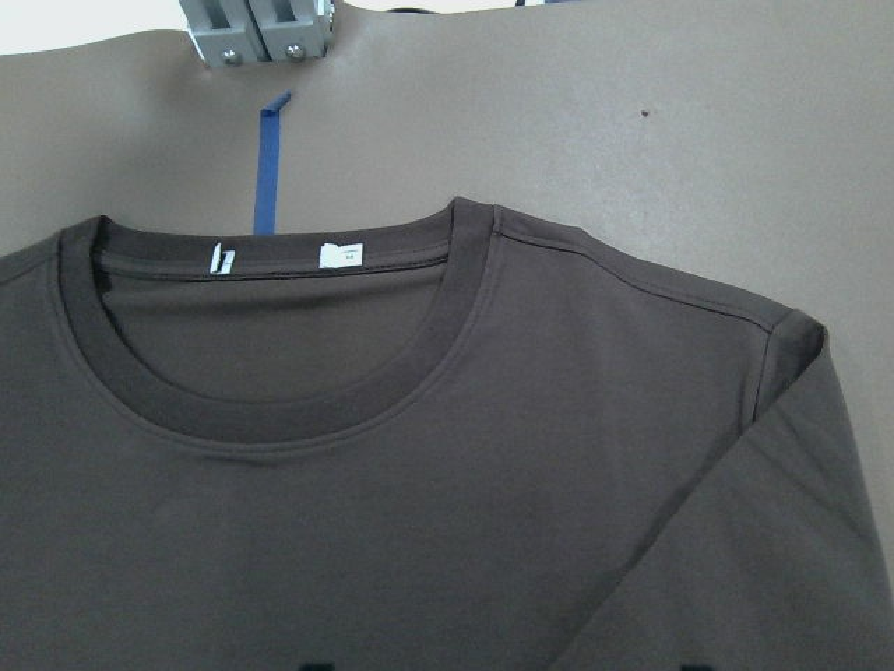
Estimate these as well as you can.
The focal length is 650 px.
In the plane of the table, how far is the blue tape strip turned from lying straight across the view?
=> 89°.
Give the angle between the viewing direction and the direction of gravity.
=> 19°.
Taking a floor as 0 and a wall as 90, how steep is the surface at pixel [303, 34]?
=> 88°.
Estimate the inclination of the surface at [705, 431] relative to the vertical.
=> 90°.
